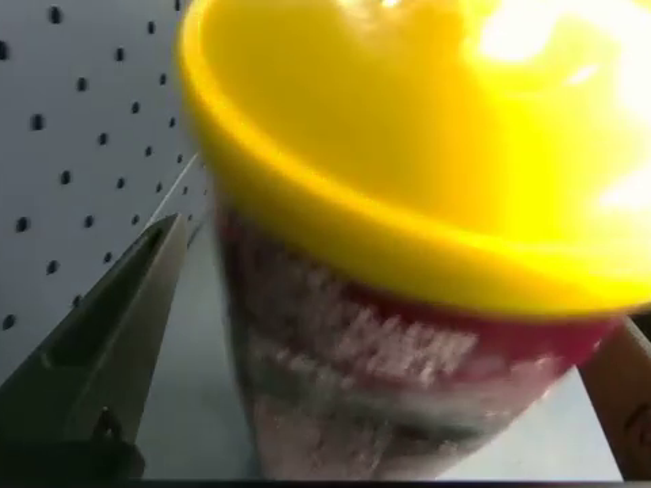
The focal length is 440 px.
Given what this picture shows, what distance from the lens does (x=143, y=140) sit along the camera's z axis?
208 millimetres

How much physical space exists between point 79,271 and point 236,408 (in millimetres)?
100

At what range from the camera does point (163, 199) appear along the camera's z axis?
238 millimetres

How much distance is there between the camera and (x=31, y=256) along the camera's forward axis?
15.4 centimetres

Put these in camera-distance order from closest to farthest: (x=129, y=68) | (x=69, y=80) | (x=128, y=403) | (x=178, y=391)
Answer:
(x=128, y=403)
(x=69, y=80)
(x=129, y=68)
(x=178, y=391)

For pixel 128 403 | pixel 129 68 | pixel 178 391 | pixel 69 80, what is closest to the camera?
pixel 128 403

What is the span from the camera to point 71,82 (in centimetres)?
15.7

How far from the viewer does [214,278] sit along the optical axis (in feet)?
0.91

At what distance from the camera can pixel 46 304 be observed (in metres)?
0.17

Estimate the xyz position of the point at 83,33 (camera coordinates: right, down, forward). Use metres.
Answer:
(-0.086, -0.075, 0.158)

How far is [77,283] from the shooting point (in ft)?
0.59

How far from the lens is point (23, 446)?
0.06 m

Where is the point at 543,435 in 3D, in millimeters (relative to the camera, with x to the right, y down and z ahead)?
(109, 97, 219)

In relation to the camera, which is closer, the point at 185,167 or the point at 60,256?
the point at 60,256

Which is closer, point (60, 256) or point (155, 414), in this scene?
point (60, 256)

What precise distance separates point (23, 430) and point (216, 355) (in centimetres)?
18.1

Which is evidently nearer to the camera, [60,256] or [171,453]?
[60,256]

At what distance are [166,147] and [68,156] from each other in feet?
0.23

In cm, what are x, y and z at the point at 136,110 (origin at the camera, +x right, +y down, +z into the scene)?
(-8.5, -6.0, 20.0)

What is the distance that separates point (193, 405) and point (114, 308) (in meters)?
0.15

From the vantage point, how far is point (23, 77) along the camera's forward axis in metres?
0.14

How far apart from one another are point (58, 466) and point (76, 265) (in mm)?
136

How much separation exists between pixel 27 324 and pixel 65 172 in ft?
0.19
